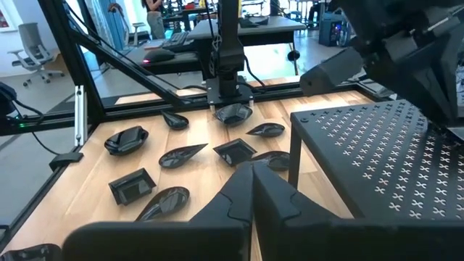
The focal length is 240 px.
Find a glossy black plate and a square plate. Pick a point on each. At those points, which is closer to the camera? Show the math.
Glossy black plate: pixel (170, 200), depth ~ 35.2 cm
Square plate: pixel (235, 151), depth ~ 44.6 cm
Comparison: 35.2 < 44.6
Answer: glossy black plate
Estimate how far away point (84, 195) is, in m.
0.394
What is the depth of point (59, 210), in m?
0.370
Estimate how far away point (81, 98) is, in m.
0.568
